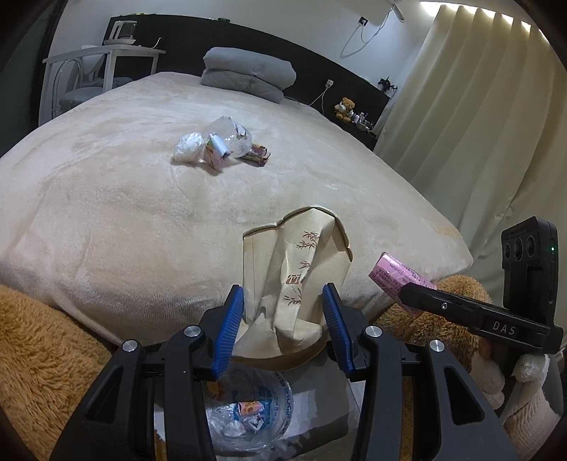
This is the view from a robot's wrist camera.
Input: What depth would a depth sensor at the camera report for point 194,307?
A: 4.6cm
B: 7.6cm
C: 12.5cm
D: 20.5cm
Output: D
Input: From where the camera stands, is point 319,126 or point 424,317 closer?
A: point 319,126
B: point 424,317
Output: B
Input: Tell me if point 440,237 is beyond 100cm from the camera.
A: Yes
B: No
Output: B
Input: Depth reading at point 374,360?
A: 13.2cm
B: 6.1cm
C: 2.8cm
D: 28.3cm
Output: B
